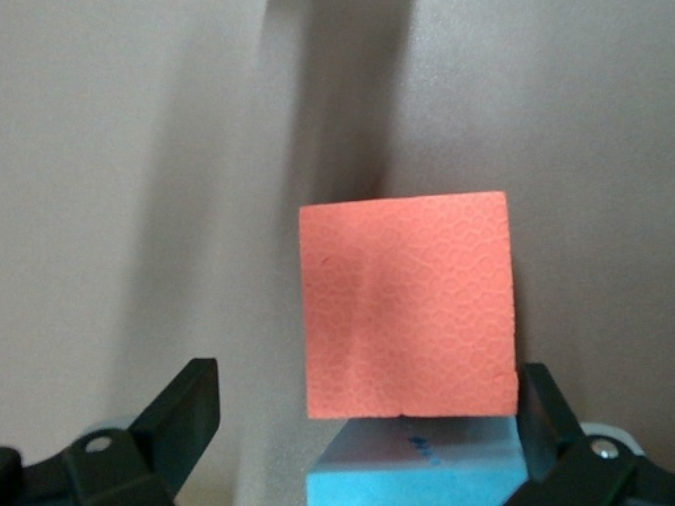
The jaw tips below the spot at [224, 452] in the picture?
No
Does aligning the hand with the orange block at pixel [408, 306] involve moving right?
Yes
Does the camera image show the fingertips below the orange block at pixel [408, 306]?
Yes
